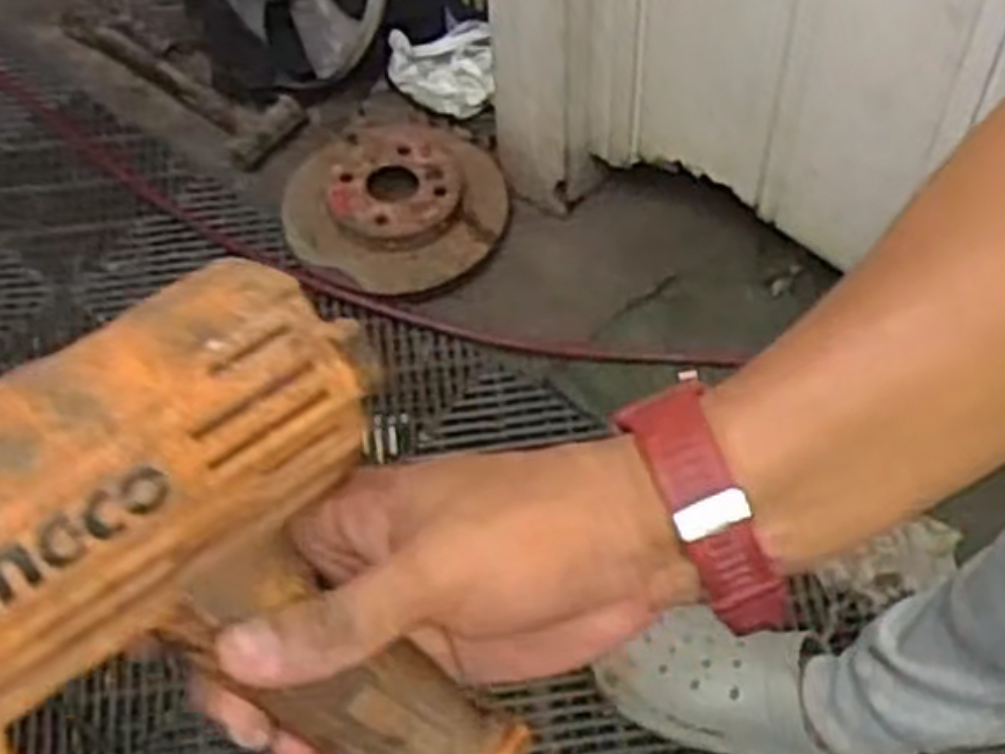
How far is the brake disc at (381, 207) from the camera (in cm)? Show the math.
Edge pixels: (280, 207), (511, 207)
True size ≈ 24.8 cm
Apparent size = 511 - 280 = 231 px
Focal length ≈ 1290 px
Depth = focal length · true size / apparent size = 1290 · 24.8 / 231 = 138.5 cm
